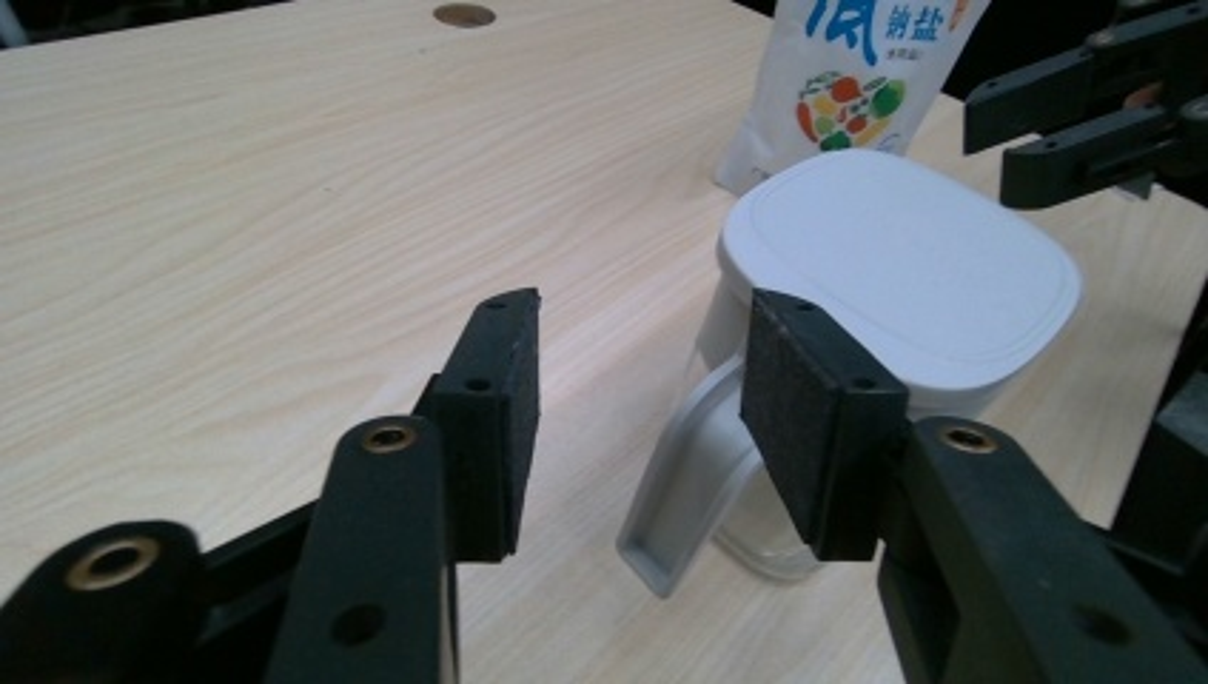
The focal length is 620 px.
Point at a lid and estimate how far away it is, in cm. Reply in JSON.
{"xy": [861, 235], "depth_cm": 15.3}
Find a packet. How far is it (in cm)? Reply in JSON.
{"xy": [861, 55], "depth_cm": 28.6}
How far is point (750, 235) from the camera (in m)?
0.148
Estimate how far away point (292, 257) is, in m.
0.285
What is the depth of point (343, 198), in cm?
31.8
